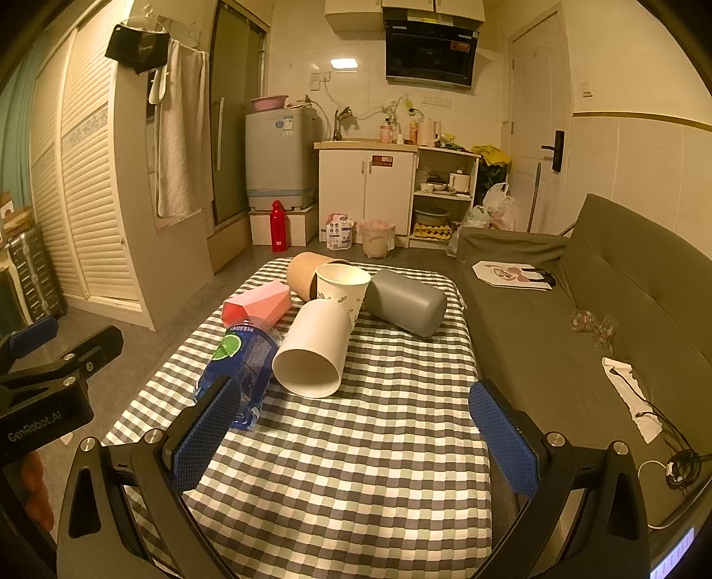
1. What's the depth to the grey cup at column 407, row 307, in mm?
358 mm
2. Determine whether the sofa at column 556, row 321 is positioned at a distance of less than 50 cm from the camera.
no
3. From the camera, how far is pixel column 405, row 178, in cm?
185.9 cm
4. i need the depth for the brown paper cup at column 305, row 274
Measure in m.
0.392 m
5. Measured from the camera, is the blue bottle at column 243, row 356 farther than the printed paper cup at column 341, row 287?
no
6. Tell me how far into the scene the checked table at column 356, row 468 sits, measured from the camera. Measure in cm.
21.1 cm
